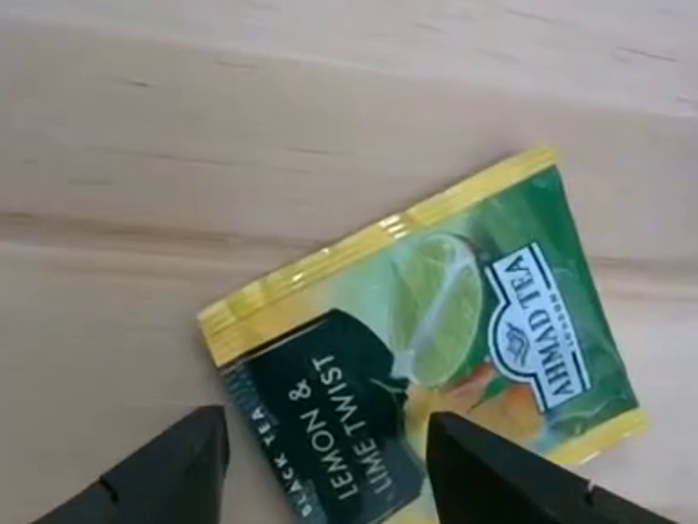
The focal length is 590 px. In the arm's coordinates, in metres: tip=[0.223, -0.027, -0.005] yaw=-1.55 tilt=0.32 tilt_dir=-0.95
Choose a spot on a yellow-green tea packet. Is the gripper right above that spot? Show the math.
Yellow-green tea packet: pixel (416, 372)
Where the gripper would land: (321, 427)
Gap right in the picture: about 0.019 m
Gap up in the picture: about 0.010 m
Picture right, in the arm's axes = (cos(yaw), sin(yaw)) = (cos(-1.55), sin(-1.55)) = (0.021, -1.000)
Picture up, in the arm's axes = (-sin(yaw), cos(yaw)) = (1.000, 0.021)
Move = gap right * picture right + gap up * picture up = 0.019 * (0.021, -1.000) + 0.010 * (1.000, 0.021) = (0.010, -0.019) m
Goal = tip + move = (0.223, -0.027) + (0.010, -0.019) = (0.233, -0.046) m
Distance to move = sqrt(0.010^2 + (-0.019)^2) = 0.021 m
Lined up (within 0.02 m)? 0.021 >= 0.02, so no
